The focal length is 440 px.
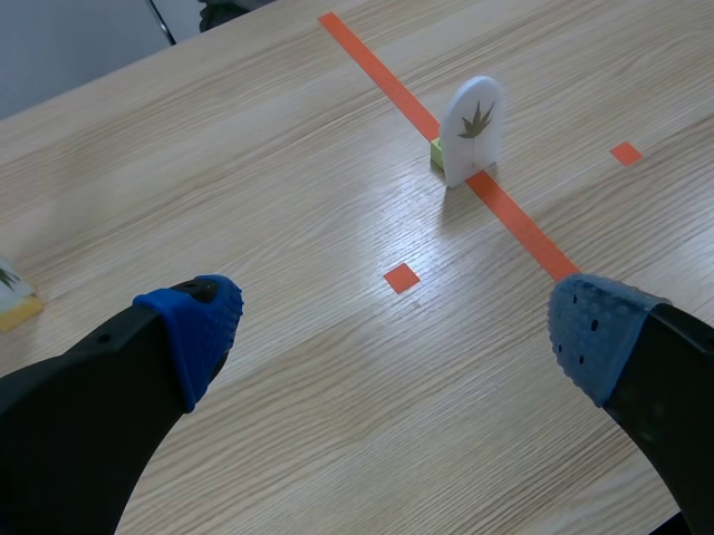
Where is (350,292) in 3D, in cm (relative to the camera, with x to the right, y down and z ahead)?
(-0.8, 1.2, 33.1)

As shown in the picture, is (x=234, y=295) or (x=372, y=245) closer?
(x=234, y=295)

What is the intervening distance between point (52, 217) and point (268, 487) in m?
0.32

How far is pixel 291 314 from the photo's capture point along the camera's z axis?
329mm

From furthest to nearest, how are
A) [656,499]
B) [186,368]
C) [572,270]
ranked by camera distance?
[572,270], [656,499], [186,368]

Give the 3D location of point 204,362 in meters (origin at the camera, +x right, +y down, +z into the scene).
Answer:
(-0.036, 0.020, 0.101)

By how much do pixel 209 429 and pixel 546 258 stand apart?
0.884 ft

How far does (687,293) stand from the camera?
299 millimetres

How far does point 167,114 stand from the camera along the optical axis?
1.472 ft

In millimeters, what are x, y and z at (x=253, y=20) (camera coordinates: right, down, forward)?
(-125, -297, 504)

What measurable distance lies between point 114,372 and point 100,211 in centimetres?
38.8

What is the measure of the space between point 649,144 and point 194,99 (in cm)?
43.0

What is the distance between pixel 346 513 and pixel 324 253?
18.4cm

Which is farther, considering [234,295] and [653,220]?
[653,220]

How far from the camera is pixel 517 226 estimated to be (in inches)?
13.33

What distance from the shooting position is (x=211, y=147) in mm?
419

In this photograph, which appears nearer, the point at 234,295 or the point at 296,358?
the point at 234,295

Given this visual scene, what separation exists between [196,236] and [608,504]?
350 millimetres

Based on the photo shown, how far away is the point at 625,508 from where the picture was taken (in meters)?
0.25

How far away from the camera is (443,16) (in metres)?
0.47

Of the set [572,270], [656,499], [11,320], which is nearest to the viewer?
[656,499]

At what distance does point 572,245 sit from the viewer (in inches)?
12.81

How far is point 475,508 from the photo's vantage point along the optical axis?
25.7cm
